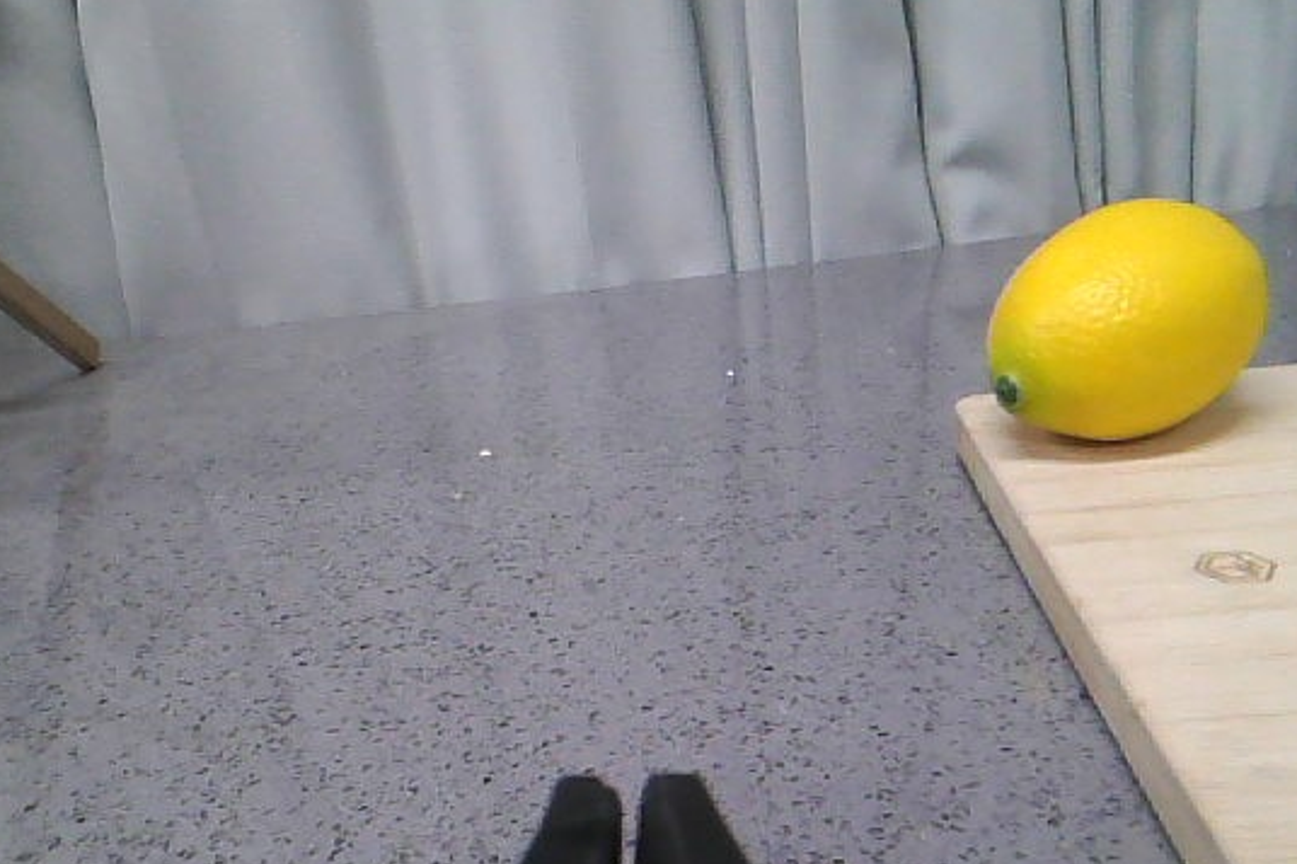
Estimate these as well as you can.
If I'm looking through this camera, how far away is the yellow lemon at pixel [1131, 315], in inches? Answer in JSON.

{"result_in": 12.9}

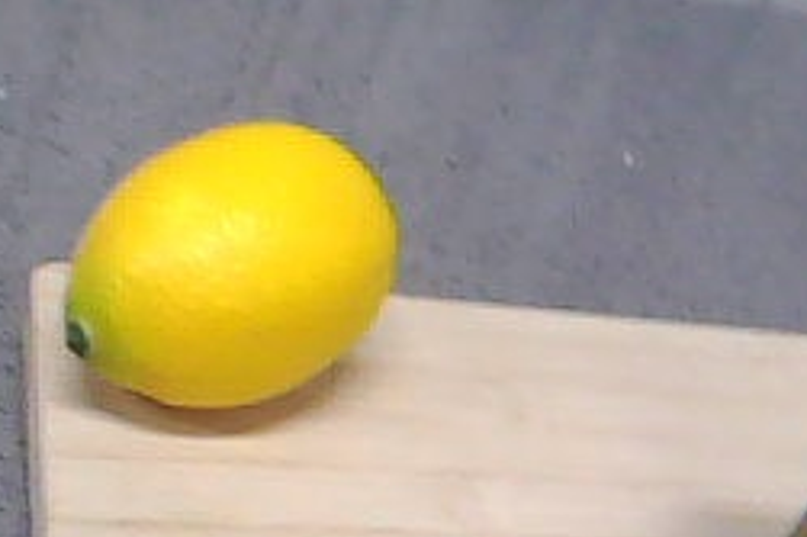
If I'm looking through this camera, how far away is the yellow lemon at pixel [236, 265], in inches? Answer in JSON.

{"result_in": 14.1}

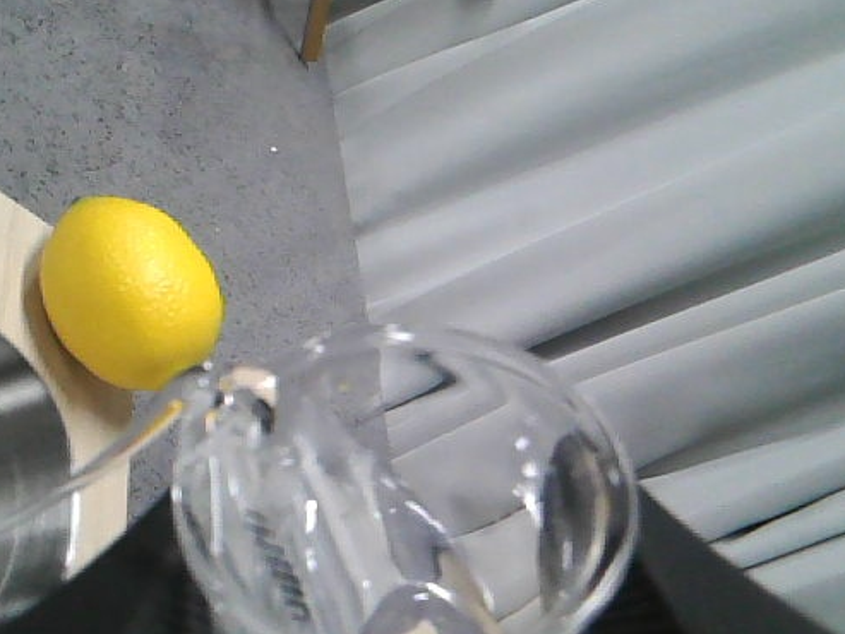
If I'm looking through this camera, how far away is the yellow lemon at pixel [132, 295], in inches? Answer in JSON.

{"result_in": 12.7}

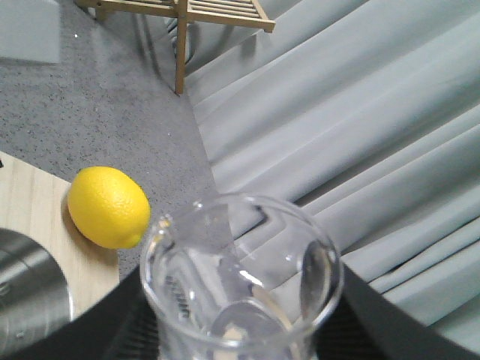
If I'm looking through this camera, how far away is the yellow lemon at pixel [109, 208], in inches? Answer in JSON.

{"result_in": 12.8}

